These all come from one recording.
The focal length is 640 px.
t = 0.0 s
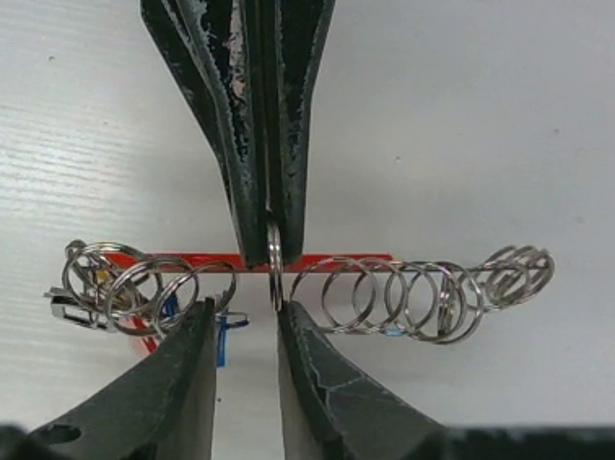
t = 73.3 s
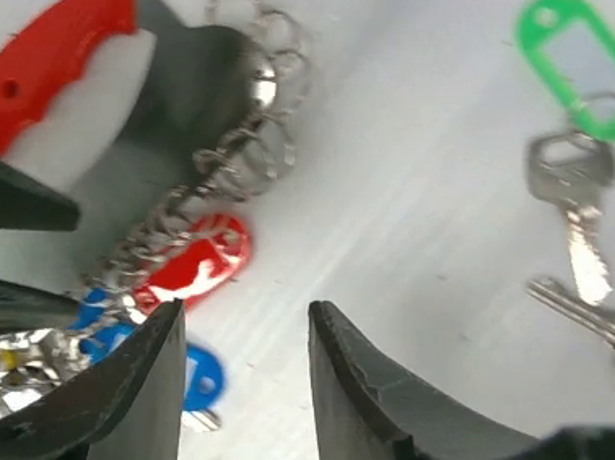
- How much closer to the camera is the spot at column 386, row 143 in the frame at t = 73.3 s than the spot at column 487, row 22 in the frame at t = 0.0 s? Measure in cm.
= 10.7
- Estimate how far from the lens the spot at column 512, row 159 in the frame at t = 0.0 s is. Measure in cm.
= 30.2
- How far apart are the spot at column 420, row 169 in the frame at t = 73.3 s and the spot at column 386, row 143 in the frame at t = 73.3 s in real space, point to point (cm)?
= 1.4
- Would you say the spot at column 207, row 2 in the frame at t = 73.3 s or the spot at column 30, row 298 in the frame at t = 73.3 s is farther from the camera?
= spot at column 207, row 2 in the frame at t = 73.3 s
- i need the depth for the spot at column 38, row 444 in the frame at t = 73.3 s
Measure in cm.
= 6.5
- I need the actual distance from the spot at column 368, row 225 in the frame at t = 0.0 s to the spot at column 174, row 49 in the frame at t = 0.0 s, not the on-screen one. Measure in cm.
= 14.3
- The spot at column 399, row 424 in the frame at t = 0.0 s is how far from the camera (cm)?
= 7.8
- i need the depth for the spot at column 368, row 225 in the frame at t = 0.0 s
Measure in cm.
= 28.1
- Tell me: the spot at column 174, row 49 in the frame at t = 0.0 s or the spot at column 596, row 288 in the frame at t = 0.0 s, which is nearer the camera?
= spot at column 174, row 49 in the frame at t = 0.0 s
